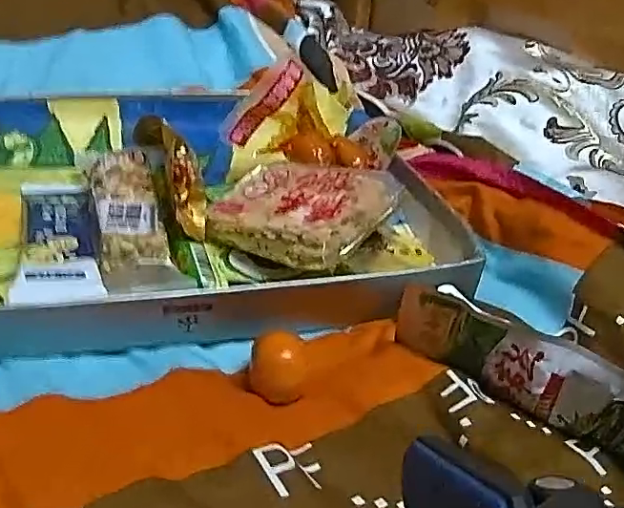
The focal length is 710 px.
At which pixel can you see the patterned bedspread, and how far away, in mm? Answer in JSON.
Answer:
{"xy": [78, 467], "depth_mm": 256}

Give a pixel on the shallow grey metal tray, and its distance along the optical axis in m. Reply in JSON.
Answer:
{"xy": [145, 328], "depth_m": 0.329}

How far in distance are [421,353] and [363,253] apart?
78mm

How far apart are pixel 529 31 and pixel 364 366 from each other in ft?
1.51

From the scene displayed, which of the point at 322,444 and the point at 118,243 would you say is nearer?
the point at 322,444

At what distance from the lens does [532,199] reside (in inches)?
16.97

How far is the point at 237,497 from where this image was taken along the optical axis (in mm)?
253

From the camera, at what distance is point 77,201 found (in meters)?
0.42

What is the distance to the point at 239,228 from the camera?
0.40m

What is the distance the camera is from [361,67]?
673mm

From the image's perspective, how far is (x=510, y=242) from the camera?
16.85 inches

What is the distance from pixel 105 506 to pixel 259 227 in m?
0.19

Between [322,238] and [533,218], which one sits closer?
[322,238]

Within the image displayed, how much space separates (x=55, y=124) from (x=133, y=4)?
0.17 m

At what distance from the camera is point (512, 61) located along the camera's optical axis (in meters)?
0.56

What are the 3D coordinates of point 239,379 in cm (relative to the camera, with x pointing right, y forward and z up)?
(-3.3, 33.0, -5.9)

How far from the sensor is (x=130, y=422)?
0.945 ft

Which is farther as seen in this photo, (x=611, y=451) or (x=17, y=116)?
(x=17, y=116)

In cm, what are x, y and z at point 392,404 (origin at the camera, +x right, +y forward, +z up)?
(3.7, 31.0, -6.6)
